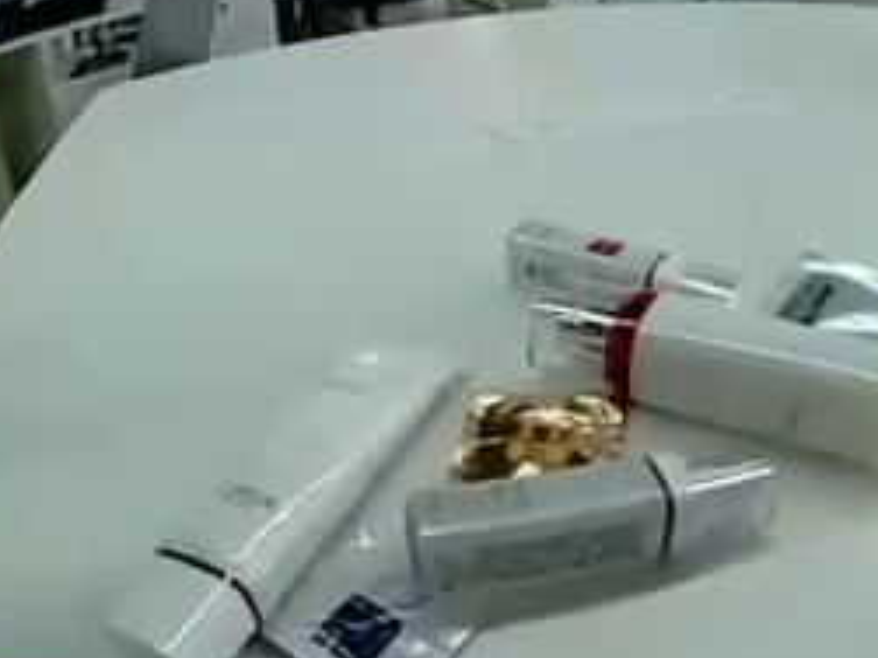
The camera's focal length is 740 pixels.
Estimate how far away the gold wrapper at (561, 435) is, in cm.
29.7
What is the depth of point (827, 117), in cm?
63.8
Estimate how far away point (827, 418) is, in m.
0.267
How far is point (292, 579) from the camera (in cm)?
22.5
